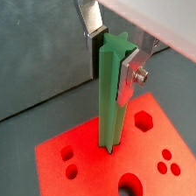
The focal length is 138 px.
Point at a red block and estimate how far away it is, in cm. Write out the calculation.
Location: (88, 173)
Edges: (36, 157), (194, 157)
Size in pixels = 194 − 36 = 158 px
Actual size ≈ 25.2 cm
Distance from the camera = focal length × actual size ÷ size in pixels = 138 × 25.2 ÷ 158 = 22.0 cm
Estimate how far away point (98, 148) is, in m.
0.23
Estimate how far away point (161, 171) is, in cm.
21.7
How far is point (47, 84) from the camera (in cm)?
32.8
